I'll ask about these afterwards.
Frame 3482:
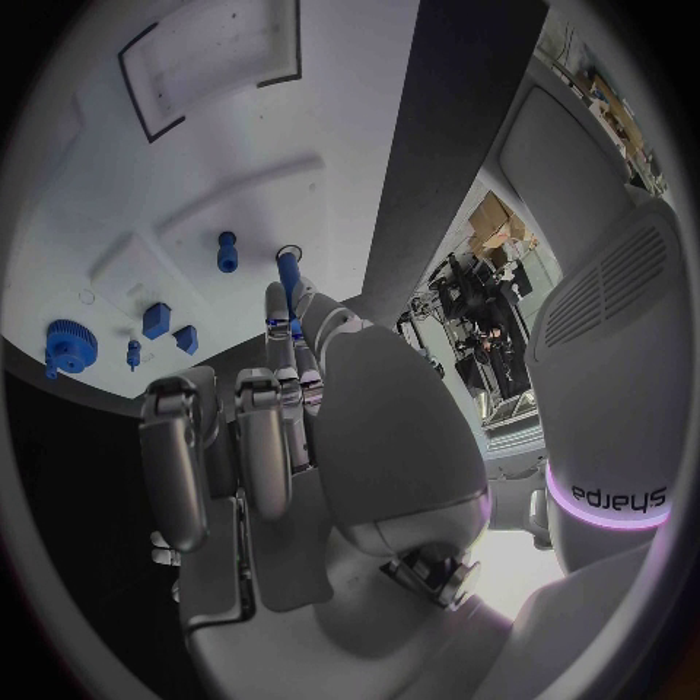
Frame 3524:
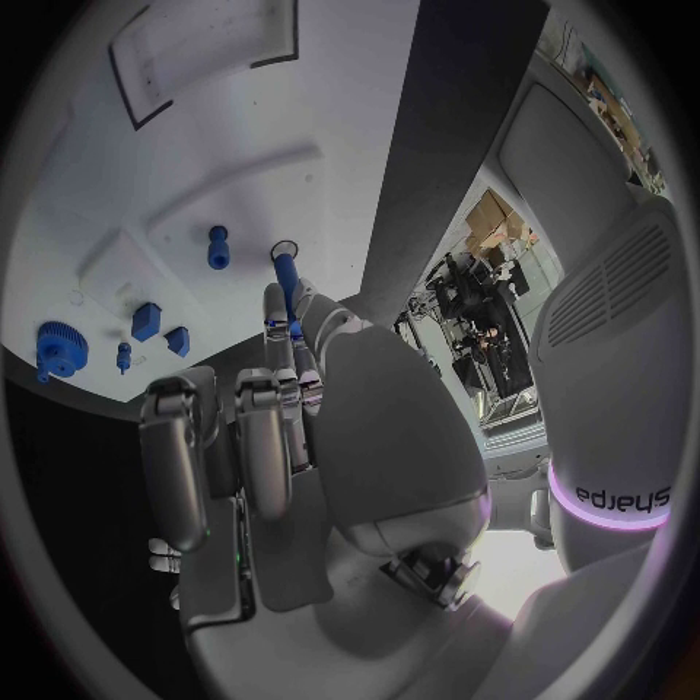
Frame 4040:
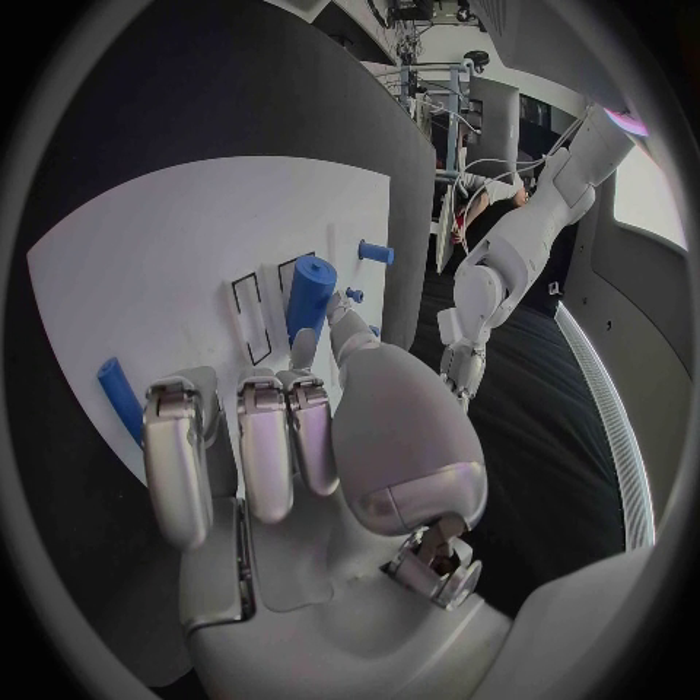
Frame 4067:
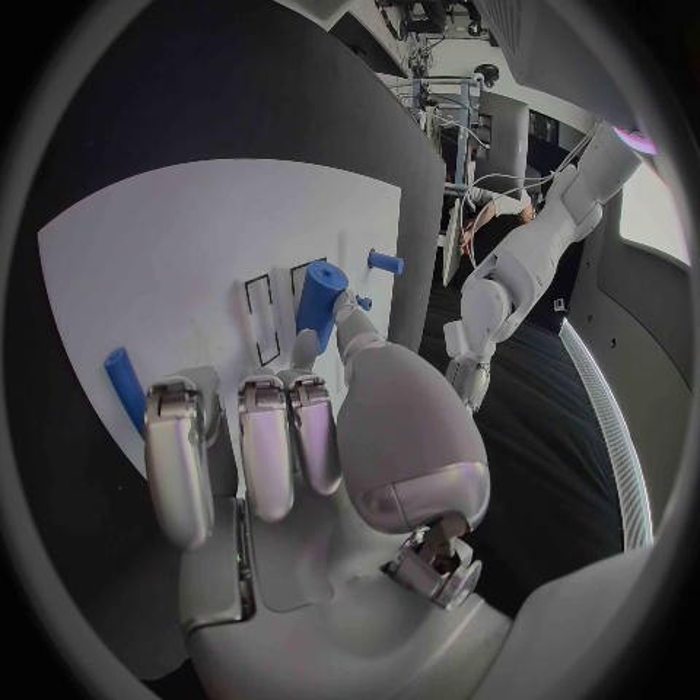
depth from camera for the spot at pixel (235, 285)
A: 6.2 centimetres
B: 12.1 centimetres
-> B
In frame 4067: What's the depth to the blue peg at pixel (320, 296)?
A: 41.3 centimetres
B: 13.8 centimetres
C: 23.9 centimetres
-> B
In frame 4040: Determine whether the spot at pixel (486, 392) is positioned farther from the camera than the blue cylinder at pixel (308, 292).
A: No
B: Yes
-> B
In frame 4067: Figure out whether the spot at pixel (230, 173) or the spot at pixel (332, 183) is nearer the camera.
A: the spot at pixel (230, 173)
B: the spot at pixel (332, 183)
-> A
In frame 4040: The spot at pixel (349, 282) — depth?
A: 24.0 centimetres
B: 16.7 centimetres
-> A
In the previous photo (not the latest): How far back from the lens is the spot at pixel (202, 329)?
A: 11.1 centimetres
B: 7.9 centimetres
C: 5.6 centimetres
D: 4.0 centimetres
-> A
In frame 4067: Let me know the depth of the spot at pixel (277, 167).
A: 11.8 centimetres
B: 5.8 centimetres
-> A
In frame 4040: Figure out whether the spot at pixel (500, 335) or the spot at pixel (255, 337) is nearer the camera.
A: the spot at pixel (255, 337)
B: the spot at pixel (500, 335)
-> A
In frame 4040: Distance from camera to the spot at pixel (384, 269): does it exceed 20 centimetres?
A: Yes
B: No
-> A
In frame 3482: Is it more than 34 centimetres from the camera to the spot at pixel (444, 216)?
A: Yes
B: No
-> B
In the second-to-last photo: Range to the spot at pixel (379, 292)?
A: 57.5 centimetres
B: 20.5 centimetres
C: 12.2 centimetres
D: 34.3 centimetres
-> D
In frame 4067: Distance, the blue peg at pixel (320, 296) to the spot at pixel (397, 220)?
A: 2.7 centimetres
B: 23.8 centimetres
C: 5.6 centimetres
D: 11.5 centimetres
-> B
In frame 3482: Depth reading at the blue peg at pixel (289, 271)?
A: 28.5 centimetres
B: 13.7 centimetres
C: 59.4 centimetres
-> B
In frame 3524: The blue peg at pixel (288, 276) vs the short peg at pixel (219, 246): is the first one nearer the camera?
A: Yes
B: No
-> B
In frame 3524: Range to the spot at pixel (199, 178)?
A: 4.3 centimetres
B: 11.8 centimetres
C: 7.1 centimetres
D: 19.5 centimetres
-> C
